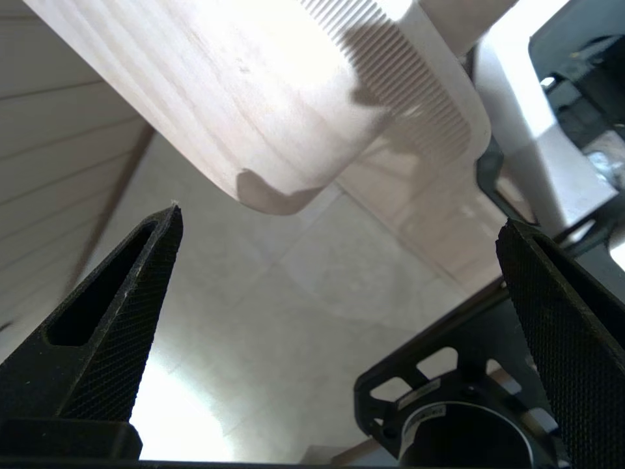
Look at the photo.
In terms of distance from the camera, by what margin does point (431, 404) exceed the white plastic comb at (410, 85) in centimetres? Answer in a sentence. The depth gap between the white plastic comb at (410, 85) and the farther point (431, 404) is 16.0cm.
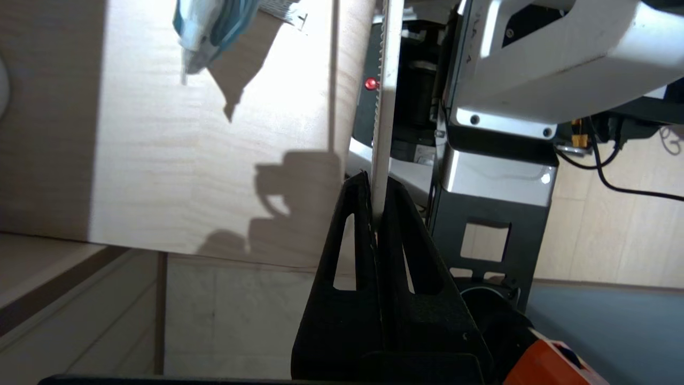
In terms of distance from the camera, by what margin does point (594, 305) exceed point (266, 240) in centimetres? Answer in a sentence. The depth gap between point (266, 240) and the farther point (594, 305) is 86.7cm.
